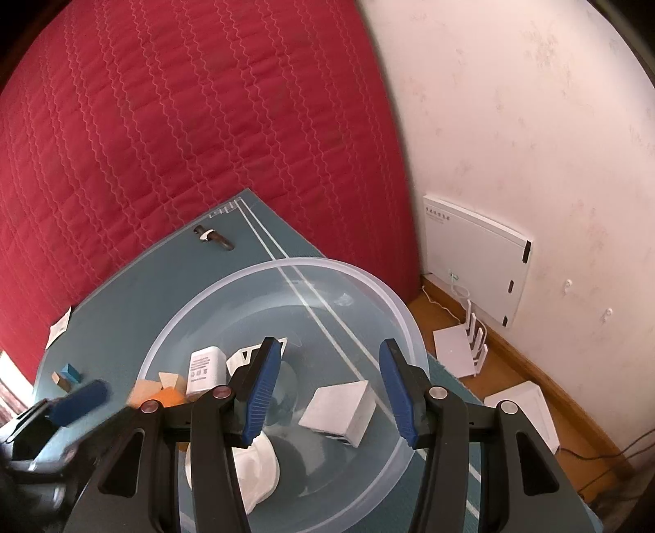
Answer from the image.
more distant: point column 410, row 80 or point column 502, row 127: Point column 410, row 80.
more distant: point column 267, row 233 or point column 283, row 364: Point column 267, row 233.
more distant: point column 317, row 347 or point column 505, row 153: Point column 505, row 153.
